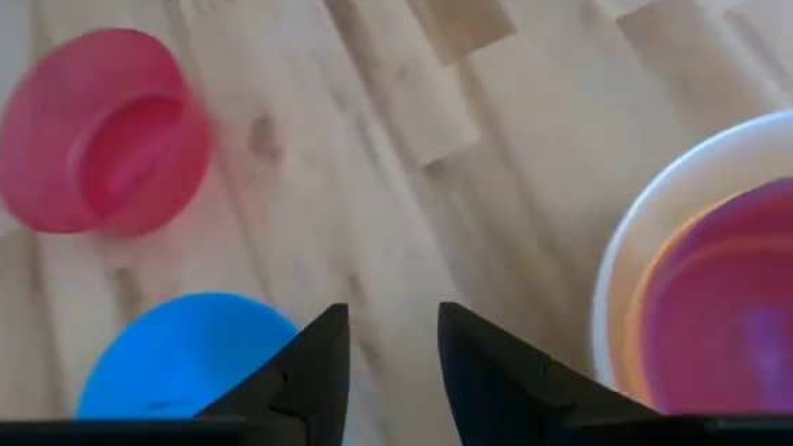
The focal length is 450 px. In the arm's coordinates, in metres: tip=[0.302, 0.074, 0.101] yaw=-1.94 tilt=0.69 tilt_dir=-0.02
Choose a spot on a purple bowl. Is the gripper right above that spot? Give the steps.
Purple bowl: pixel (738, 304)
Going straight down, the gripper lands at: (445, 349)
Offset right in the image ≈ 0.118 m
Offset up in the image ≈ 0.014 m
Image right, in the arm's axes = (cos(yaw), sin(yaw)) = (cos(-1.94), sin(-1.94)) = (-0.361, -0.933)
Image up, in the arm's axes = (-sin(yaw), cos(yaw)) = (0.933, -0.361)
Move = offset right × image right + offset up × image up = 0.118 × (-0.361, -0.933) + 0.014 × (0.933, -0.361) = (-0.030, -0.115) m
New position = tip + move = (0.302, 0.074) + (-0.030, -0.115) = (0.272, -0.041) m
Distance to move = √((-0.030)² + (-0.115)²) = 0.119 m
Lined up (within 0.02 m)? 0.119 ≥ 0.02, so no
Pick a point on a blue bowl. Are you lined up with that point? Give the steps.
Blue bowl: pixel (184, 367)
Going straight down, the gripper lands at: (445, 349)
Offset right in the image ≈ -0.128 m
Offset up in the image ≈ -0.009 m
Image right, in the arm's axes = (cos(yaw), sin(yaw)) = (cos(-1.94), sin(-1.94)) = (-0.361, -0.933)
Image up, in the arm's axes = (-sin(yaw), cos(yaw)) = (0.933, -0.361)
Move = offset right × image right + offset up × image up = -0.128 × (-0.361, -0.933) + (-0.009) × (0.933, -0.361) = (0.038, 0.123) m
New position = tip + move = (0.302, 0.074) + (0.038, 0.123) = (0.340, 0.197) m
Distance to move = √(0.038² + 0.123²) = 0.129 m
Lined up (within 0.02 m)? 0.129 ≥ 0.02, so no
